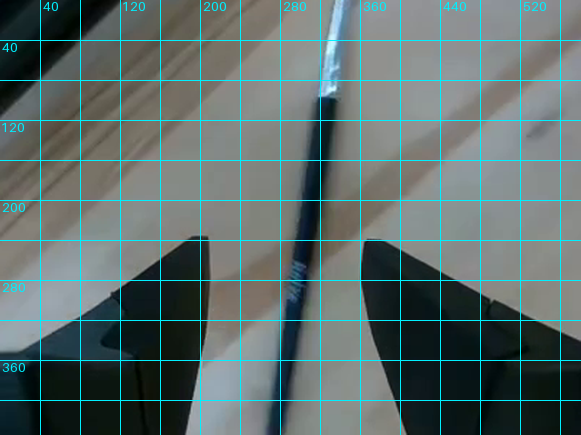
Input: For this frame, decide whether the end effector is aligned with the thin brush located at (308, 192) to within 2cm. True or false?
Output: true
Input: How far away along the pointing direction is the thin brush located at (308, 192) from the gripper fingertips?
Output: approx. 2.7cm
